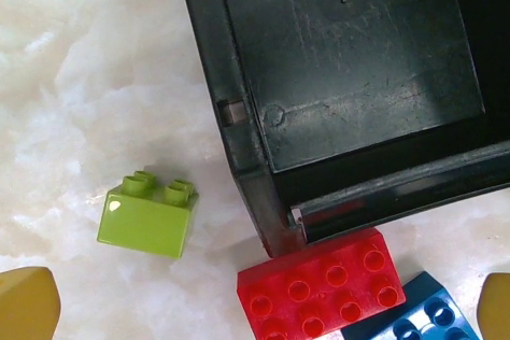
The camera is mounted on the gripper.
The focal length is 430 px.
Listing them left to right as the camera sees them, which should I name first, the red lego near 299,296 or the lime brick near 146,214? the lime brick
To help someone find the lime brick near 146,214, should I tell them to look left of the red lego near 299,296 in the image? yes
